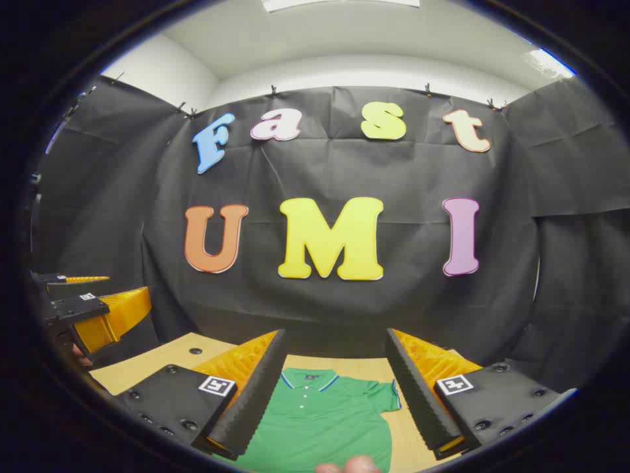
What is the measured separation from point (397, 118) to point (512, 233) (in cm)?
74.4

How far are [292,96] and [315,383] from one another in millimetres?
1335

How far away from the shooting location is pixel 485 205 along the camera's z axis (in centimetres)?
60.1

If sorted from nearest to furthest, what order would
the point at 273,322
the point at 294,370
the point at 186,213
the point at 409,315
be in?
the point at 294,370, the point at 409,315, the point at 273,322, the point at 186,213

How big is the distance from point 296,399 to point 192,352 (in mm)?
448

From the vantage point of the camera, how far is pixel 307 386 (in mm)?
460

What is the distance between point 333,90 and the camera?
0.81 m

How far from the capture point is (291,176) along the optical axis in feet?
2.49

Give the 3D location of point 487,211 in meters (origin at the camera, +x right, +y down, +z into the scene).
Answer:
(0.646, -0.113, 0.596)

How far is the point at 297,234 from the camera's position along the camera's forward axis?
0.72m

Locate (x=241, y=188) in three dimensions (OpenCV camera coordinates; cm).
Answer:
(-29.3, -21.6, 78.4)

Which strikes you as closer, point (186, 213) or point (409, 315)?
point (409, 315)

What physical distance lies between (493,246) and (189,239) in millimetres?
1214

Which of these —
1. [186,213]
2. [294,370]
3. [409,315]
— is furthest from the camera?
[186,213]

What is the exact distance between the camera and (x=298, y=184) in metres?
0.75

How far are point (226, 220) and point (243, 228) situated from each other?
85 millimetres

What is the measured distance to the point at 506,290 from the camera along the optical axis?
1.775ft

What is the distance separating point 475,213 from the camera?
600mm

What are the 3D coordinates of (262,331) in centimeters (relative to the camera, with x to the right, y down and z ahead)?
(-20.2, 39.2, 68.9)

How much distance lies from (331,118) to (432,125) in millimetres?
450

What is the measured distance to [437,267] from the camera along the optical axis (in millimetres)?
611

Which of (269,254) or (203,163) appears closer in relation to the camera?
(269,254)

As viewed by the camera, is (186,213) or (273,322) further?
(186,213)
